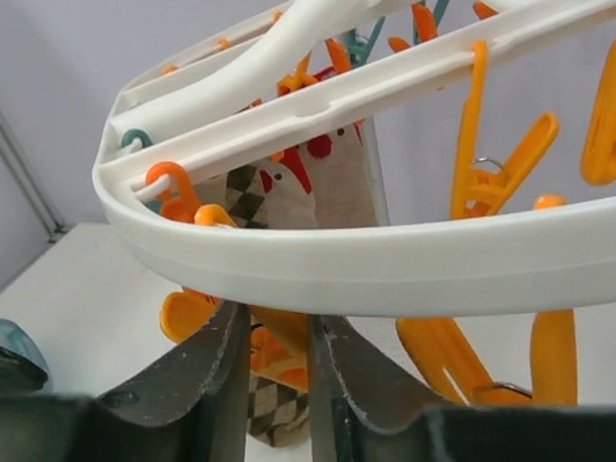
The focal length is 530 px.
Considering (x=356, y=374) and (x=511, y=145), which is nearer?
(x=356, y=374)

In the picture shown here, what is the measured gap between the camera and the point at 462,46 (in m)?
0.176

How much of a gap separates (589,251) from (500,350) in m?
0.496

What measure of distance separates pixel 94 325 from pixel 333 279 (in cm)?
70.4

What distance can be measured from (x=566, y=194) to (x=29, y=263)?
88.5 centimetres

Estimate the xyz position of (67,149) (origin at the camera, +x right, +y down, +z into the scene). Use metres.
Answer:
(-0.414, -0.140, 0.895)

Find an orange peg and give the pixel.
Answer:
[280, 350]

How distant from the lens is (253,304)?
0.123m

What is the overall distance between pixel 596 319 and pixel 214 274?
547 millimetres

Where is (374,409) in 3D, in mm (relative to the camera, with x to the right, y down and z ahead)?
(9, 24, 71)

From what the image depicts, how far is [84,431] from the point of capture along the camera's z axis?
3.3 cm

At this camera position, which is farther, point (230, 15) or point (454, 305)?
point (230, 15)

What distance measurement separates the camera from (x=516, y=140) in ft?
1.948

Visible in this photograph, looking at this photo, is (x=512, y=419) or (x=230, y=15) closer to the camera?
(x=512, y=419)

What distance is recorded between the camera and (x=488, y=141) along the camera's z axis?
607 millimetres

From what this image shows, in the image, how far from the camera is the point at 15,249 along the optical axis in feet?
3.217

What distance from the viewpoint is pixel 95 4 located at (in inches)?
27.17

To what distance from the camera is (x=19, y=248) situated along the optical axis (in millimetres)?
986
